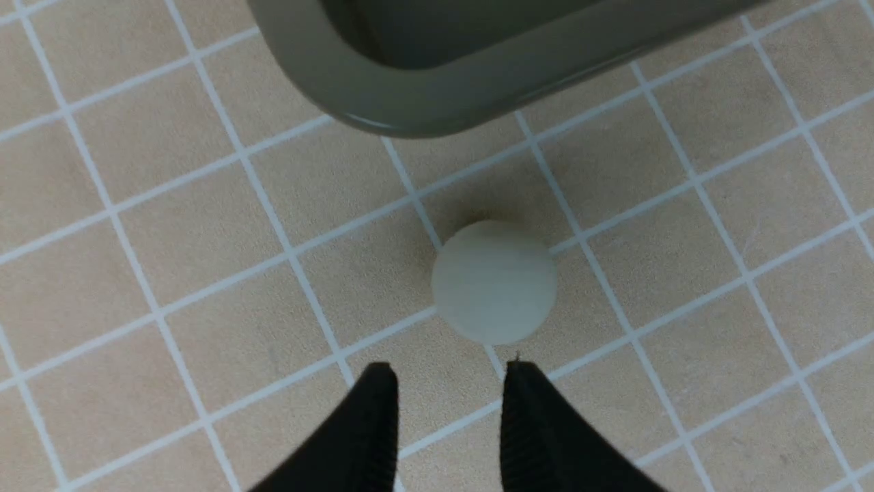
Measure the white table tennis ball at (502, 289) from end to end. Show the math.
True size ≈ 3.8 cm
Endpoints: (441, 250), (546, 317)
Size in pixels = √((546 − 441)² + (317 − 250)²) = 125 px
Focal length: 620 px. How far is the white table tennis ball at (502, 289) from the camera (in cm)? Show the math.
Depth = focal length × true size ÷ size in pixels = 620 × 3.8 ÷ 125 = 18.8 cm
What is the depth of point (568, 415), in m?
0.093
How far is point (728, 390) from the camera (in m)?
0.219
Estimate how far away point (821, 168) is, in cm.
23.3
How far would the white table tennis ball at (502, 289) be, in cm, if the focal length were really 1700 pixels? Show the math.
Depth = focal length × true size ÷ size in pixels = 1700 × 3.8 ÷ 125 = 51.7 cm
